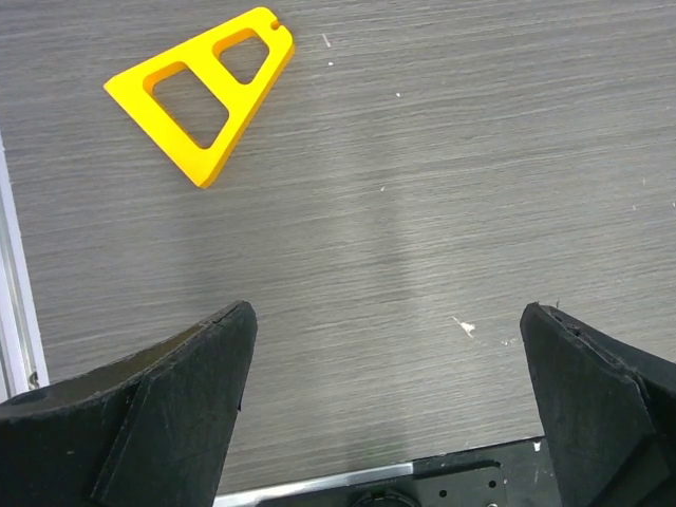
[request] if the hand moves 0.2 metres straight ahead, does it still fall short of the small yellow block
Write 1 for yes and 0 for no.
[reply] 1
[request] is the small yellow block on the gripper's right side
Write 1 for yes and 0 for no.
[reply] 0
